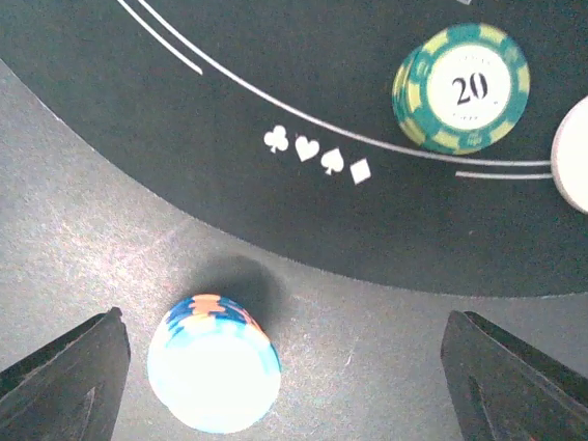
**In a y-up frame laid over the photo, is the y component of the offset vector from the white disc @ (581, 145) toward the chip @ (212, 360) negative or positive?
Options: positive | negative**
negative

**Sweeping your eyes across the image from left to right, which do you reach first, the white disc or the chip @ (212, 360)?
Options: the white disc | the chip**
the chip

**Which direction, left or right, would you tug the white disc to get it nearer the middle of the image?
Options: left | right**
left

**Trimming the image upward from its lower edge, which of the white disc or the chip @ (212, 360) is the first to be trimmed off?
Options: the chip | the white disc**
the chip

